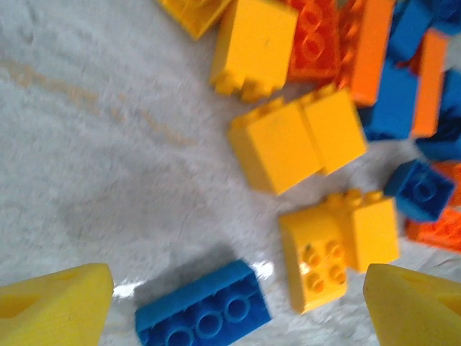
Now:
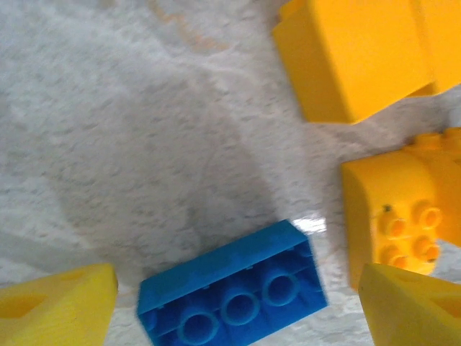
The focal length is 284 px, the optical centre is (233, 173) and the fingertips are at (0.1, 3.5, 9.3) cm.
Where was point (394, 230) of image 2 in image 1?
[314, 262]
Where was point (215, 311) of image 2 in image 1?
[190, 328]
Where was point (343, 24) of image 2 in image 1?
[266, 137]
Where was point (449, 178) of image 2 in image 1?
[347, 224]
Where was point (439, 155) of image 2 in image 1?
[341, 209]
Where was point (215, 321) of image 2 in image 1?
[191, 335]
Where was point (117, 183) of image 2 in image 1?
[119, 238]
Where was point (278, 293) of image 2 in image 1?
[235, 312]
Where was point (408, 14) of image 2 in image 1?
[303, 130]
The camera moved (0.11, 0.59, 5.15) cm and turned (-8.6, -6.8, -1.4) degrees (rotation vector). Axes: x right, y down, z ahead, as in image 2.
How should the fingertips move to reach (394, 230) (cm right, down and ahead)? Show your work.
Match in image 1: (314, 262)
Lens distortion: small
Without the rotation = (314, 262) rotated by (8.6, 6.8, 1.4) degrees = (347, 222)
Shift in x = 347 - 394 = -47 px
Pixels from centre = 347 - 233 = 114 px
Depth = (focal length * move right - pixels from centre * move ahead) / shift = (284 * 0.11 - 114 * 5.15) / (-47) = (31.24 - 587.1) / (-47) = -555.86 / (-47) = 11.8 cm
Right of the camera = (x - centre x) * depth / focal length = (394 - 233) * 11.8 / 284 = 6.7 cm
Down from the camera = (y - centre y) * depth / focal length = (230 - 173) * 11.8 / 284 = 2.4 cm
From the fingertips = (right, down, depth) - fingertips = (6.7, 2.4, 11.8) - (0.1, 3.5, 9.3) = (6.6, -1.1, 2.5) cm
Is that point where the fingertips would close? no
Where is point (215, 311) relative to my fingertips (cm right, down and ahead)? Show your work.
Match in image 1: (190, 328)
Lens distortion: small
Without the rotation = (190, 328) rotated by (8.6, 6.8, 1.4) degrees = (223, 275)
Shift in y = 275 - 311 = -36 px
Pixels from centre = 275 - 173 = 102 px
Depth = (focal length * move down - pixels from centre * move ahead) / shift = (284 * 0.59 - 102 * 5.15) / (-36) = (167.56 - 525.3) / (-36) = -357.74 / (-36) = 9.9 cm
Right of the camera = (x - centre x) * depth / focal length = (215 - 233) * 9.9 / 284 = -0.6 cm
Down from the camera = (y - centre y) * depth / focal length = (311 - 173) * 9.9 / 284 = 4.8 cm
From the fingertips = (right, down, depth) - fingertips = (-0.6, 4.8, 9.9) - (0.1, 3.5, 9.3) = (-0.7, 1.3, 0.6) cm
Is that point where the fingertips would close? maybe
